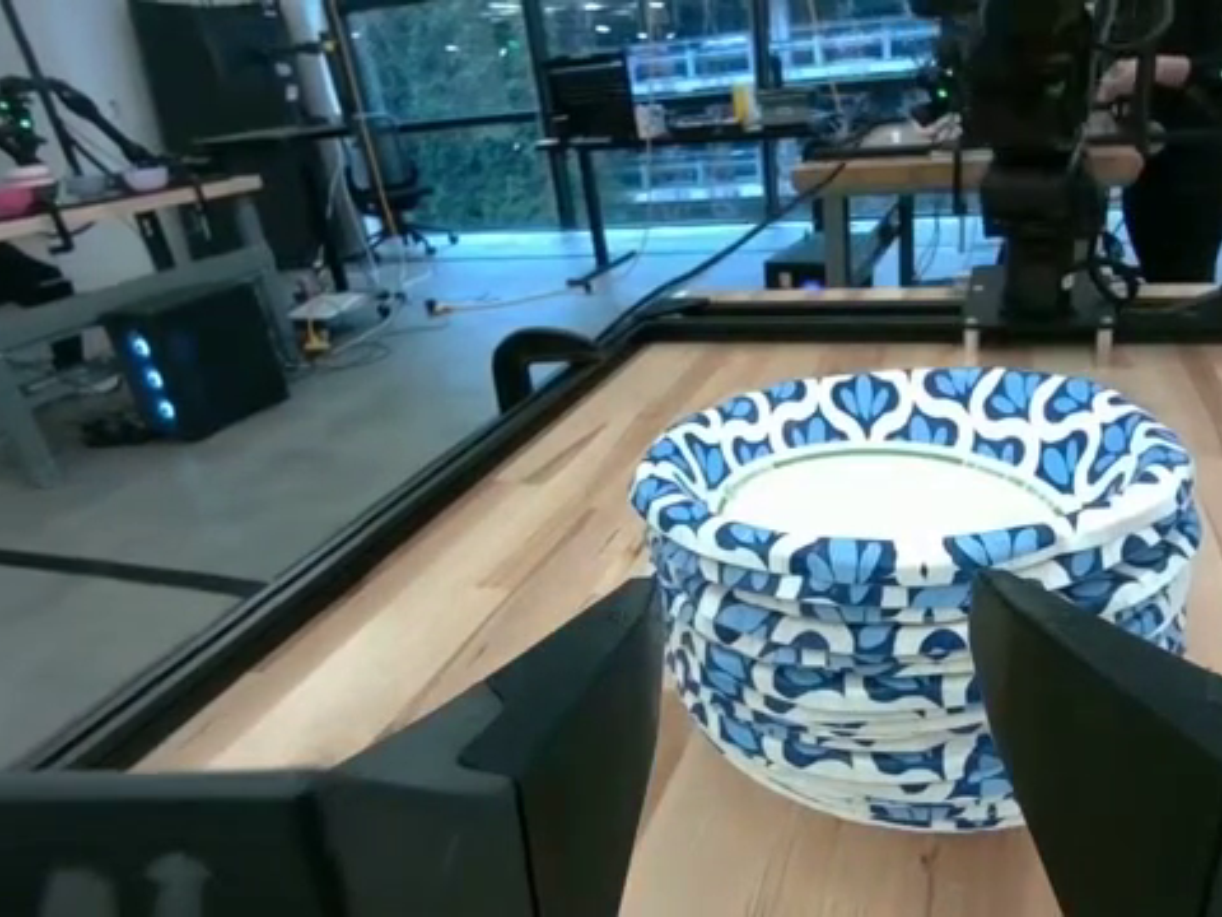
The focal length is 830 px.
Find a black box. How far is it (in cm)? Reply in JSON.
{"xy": [194, 345], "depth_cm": 304.1}
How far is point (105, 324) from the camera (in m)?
2.888
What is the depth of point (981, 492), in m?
0.311
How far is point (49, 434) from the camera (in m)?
3.221
